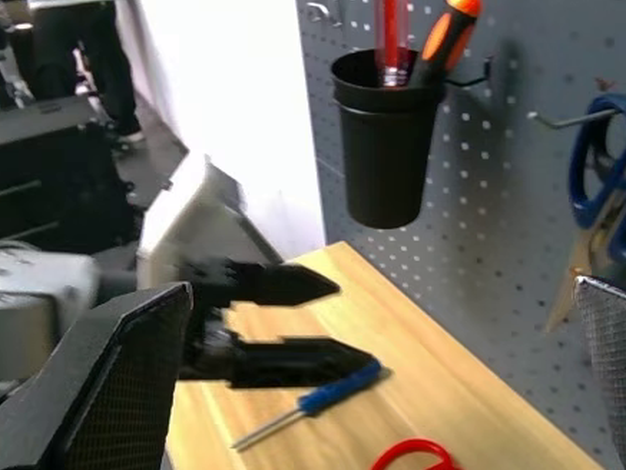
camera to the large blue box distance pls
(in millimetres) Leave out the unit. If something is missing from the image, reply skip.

skip

Of pixel (73,350) and the small blue-handled screwdriver, which sits deeper in the scene? If something is missing from the image, reply skip.

small blue-handled screwdriver

Report the depth value at pixel (546,258). (in millimetres) Leave out the unit.

423

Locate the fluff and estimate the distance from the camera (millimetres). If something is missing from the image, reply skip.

skip

